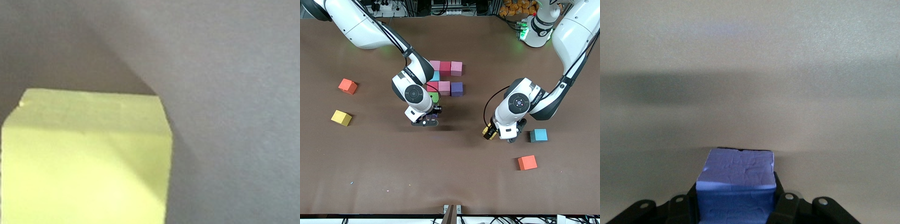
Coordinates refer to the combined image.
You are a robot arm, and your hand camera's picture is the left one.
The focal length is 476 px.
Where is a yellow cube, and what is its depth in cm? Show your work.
Location: (82, 183)
Endpoints: (0, 177), (167, 188)
Span in the image = sqrt((167 - 0)^2 + (188 - 177)^2) = 167 px
Real span: about 6.2 cm
Depth = focal length * real span / span in the image = 476 * 6.2 / 167 = 17.7 cm
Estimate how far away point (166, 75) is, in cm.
22.6
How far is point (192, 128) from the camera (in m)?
0.23
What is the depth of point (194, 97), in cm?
22.9
